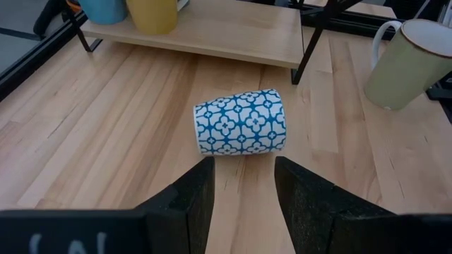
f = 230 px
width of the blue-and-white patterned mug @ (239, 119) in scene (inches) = 2.9
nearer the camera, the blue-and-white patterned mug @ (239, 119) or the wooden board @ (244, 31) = blue-and-white patterned mug
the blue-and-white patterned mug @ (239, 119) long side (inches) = 4.2
